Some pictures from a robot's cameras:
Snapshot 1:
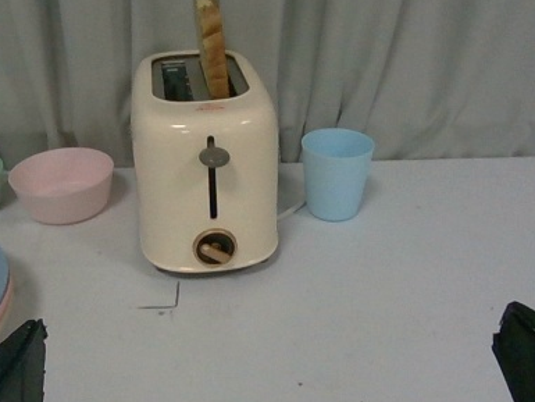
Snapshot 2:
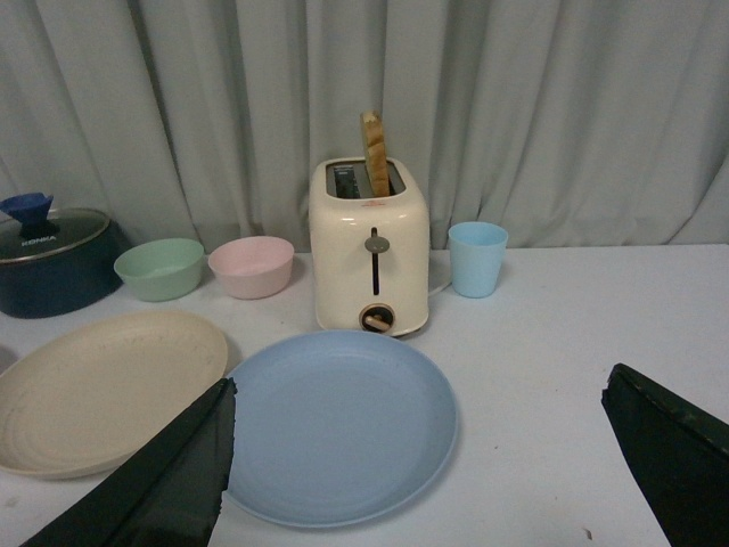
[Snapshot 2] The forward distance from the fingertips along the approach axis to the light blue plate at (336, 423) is 22.0 cm.
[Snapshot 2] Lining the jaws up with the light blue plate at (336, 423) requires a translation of 3.5 cm left and 25.6 cm down.
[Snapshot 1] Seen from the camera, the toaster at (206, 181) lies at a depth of 46.8 cm.
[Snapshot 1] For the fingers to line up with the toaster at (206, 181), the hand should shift 0.7 cm left.
